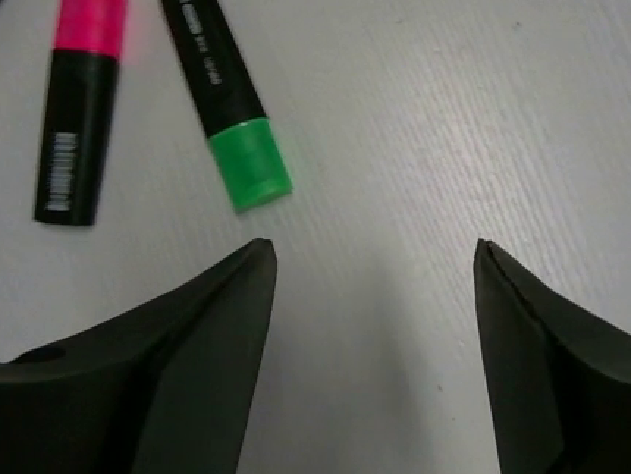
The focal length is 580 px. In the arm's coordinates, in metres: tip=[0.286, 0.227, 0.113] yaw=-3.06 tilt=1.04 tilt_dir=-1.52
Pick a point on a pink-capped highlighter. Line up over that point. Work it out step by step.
Pink-capped highlighter: pixel (93, 9)
Going straight down, the gripper lands at: (373, 264)
Gap right in the image ≈ -0.120 m
Gap up in the image ≈ 0.105 m
Image right, in the arm's axes = (cos(yaw), sin(yaw)) = (cos(-3.06), sin(-3.06)) = (-0.997, -0.082)
Image up, in the arm's axes = (-sin(yaw), cos(yaw)) = (0.082, -0.997)
Move = gap right × image right + gap up × image up = -0.120 × (-0.997, -0.082) + 0.105 × (0.082, -0.997) = (0.128, -0.095) m
Target = tip + move = (0.286, 0.227) + (0.128, -0.095) = (0.414, 0.132) m
Distance to move = √(0.128² + (-0.095)²) = 0.159 m
Lined up before the move (within 0.02 m)? 0.159 ≥ 0.02, so no
